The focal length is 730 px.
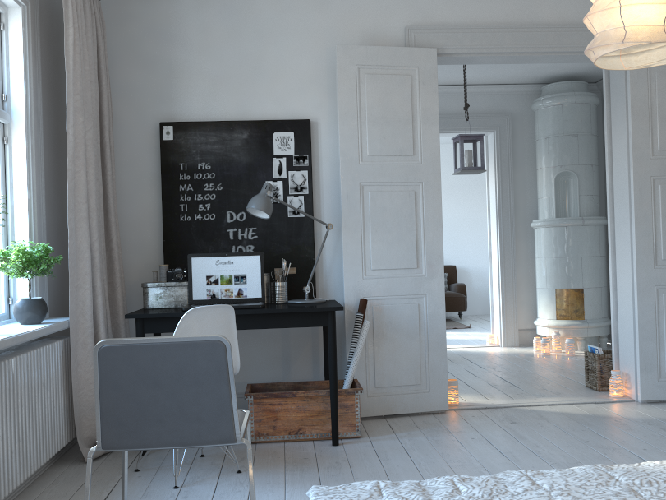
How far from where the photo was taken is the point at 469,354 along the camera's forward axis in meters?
7.29

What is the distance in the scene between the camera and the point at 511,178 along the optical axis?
25.7 ft

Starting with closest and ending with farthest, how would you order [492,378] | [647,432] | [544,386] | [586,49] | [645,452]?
1. [586,49]
2. [645,452]
3. [647,432]
4. [544,386]
5. [492,378]

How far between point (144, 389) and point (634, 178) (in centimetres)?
368

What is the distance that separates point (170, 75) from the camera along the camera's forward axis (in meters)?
4.65

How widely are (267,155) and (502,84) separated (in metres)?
4.05

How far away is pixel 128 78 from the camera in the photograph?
4.63 meters

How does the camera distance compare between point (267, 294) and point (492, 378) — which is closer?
point (267, 294)

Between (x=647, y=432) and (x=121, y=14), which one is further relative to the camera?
(x=121, y=14)

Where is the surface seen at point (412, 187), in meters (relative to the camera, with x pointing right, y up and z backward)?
(0.51, 0.40, -4.65)

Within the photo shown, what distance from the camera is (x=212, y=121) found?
4.61 meters

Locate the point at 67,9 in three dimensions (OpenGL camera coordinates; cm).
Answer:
(-136, 123, -374)

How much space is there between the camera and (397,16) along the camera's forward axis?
4.75 meters

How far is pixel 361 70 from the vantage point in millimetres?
4587

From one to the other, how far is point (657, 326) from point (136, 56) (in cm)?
379

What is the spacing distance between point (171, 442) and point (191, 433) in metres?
0.07

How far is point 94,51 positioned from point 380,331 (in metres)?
2.39

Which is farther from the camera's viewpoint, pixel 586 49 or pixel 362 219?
pixel 362 219

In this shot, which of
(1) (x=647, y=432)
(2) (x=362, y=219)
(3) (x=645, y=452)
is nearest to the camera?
(3) (x=645, y=452)

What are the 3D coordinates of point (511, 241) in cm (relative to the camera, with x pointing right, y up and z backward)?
(192, 9, -782)

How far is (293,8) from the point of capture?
15.4 ft

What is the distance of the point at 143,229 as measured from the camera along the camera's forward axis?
182 inches

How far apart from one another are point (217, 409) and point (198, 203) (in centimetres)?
246
